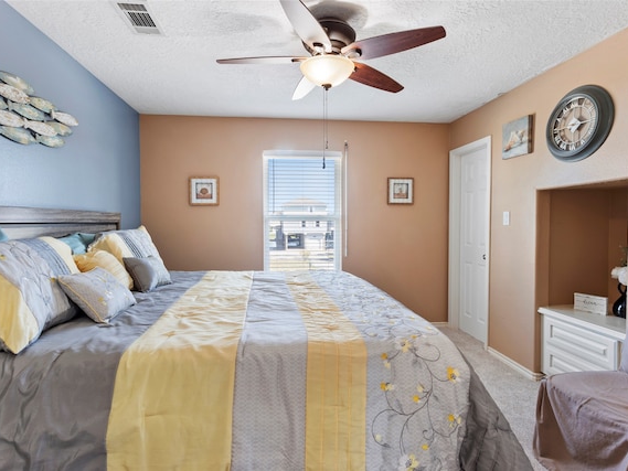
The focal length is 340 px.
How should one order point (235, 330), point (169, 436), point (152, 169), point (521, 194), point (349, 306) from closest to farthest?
point (169, 436)
point (235, 330)
point (349, 306)
point (521, 194)
point (152, 169)

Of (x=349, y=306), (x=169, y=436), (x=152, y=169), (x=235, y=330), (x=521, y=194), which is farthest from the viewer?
(x=152, y=169)

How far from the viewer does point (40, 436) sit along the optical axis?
1137 mm

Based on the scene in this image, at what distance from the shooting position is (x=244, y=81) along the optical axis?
2.73 m

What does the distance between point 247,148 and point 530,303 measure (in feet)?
9.92

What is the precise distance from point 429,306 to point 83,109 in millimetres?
3839

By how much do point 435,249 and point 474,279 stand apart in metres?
0.54

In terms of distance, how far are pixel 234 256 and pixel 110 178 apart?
1405 mm

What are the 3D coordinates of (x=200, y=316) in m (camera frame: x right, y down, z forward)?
(-0.55, 0.39, 1.66)

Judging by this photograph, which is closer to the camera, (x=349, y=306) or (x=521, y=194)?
(x=349, y=306)

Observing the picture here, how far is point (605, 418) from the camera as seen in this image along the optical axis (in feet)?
4.79

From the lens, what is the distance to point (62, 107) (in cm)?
227

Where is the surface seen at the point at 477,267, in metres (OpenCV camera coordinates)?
(1.68, 0.33, 3.58)

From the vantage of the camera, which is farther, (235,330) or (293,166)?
(293,166)

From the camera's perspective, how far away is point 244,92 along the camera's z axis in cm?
296

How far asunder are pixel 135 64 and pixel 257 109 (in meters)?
1.21

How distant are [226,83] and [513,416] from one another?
3144mm

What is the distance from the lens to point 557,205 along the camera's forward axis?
2.75 m

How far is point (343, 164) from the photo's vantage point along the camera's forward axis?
3.86 meters

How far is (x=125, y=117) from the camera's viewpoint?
3.24 metres

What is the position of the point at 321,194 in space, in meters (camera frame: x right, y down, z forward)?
(0.09, -0.47, 3.93)

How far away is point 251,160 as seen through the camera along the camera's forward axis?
372cm

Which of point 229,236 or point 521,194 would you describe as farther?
point 229,236
